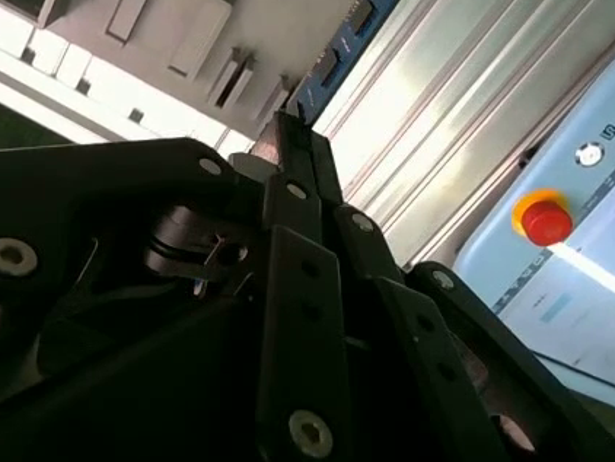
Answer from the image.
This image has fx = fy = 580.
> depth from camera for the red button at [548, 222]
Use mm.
365 mm
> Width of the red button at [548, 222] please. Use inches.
1.1 in
